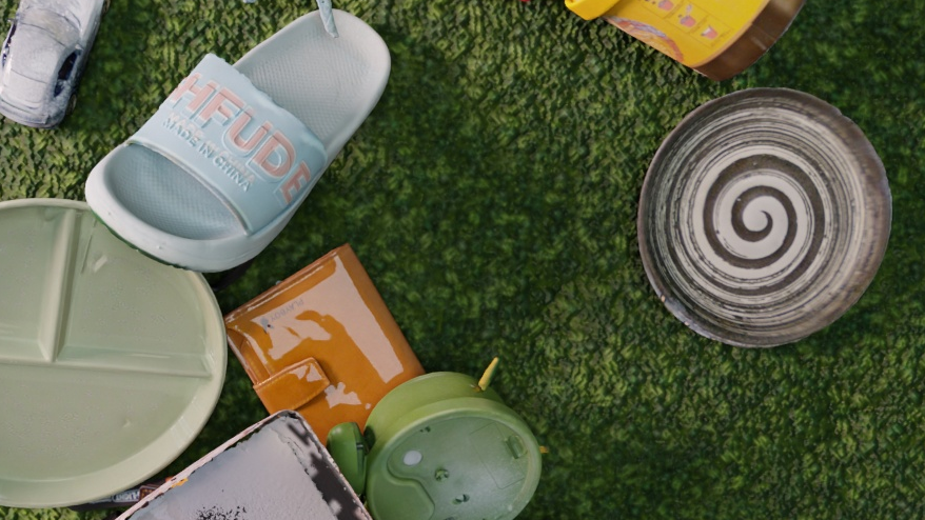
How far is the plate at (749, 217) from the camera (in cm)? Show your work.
Endpoints: (763, 88), (763, 347)
Physical size ~ 18.1 cm
Size in the image = 347 - 88 = 259 px
Focal length ~ 970 px
Depth = focal length * physical size / size in the image = 970 * 18.1 / 259 = 67.8 cm
